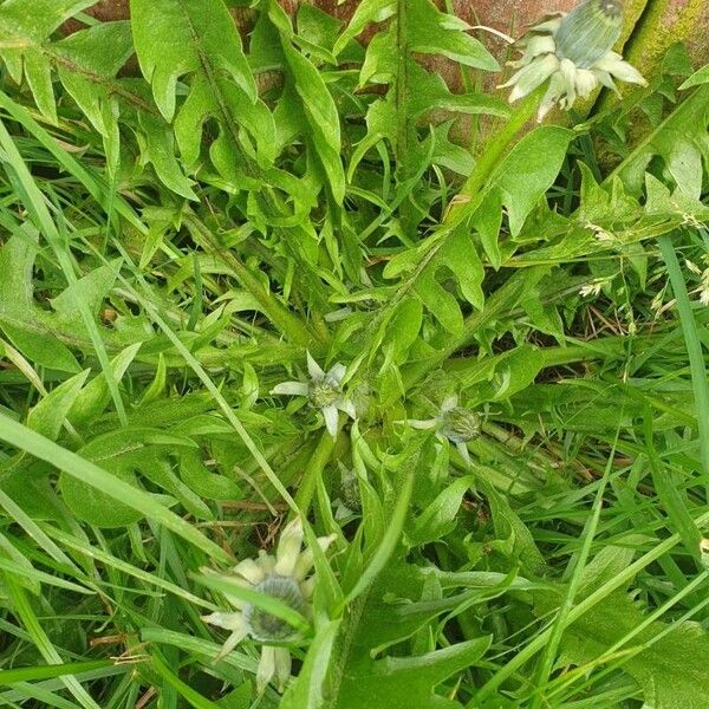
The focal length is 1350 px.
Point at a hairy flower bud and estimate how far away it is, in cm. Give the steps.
Location: (268, 620)
Edge pixels: (260, 641), (288, 577)
Size in the image = sqrt((288 - 260)^2 + (641 - 577)^2) = 70 px
Actual size: about 1.4 cm
Distance from the camera = focal length * actual size / size in the image = 1350 * 1.4 / 70 = 27.0 cm
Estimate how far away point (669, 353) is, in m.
0.385
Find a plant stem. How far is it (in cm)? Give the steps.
Location: (253, 286)
Edge pixels: (184, 216), (314, 348)
Size in the image = sqrt((314 - 184)^2 + (348 - 216)^2) = 185 px
Actual size: about 5.2 cm
Distance from the camera = focal length * actual size / size in the image = 1350 * 5.2 / 185 = 37.9 cm
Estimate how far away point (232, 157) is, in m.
0.339
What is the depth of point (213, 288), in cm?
38.1
